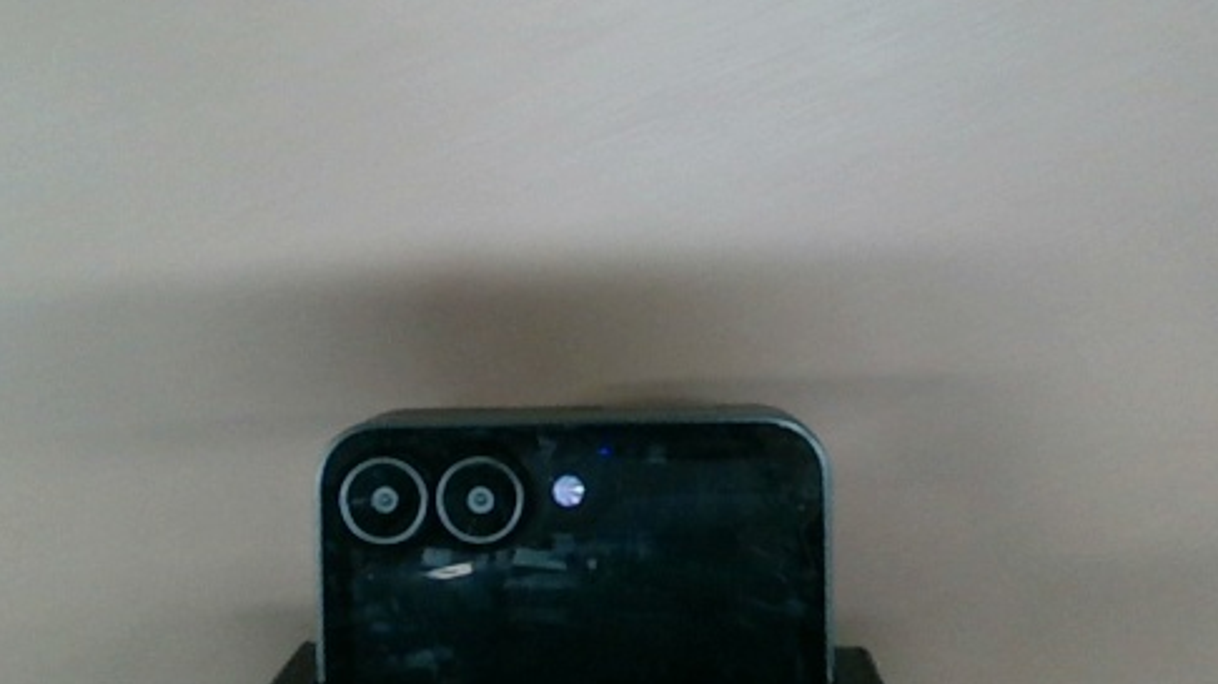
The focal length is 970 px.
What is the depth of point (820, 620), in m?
0.132
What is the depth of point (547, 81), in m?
0.171
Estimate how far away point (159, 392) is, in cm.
17.7
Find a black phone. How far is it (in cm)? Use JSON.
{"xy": [577, 617], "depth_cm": 13.1}
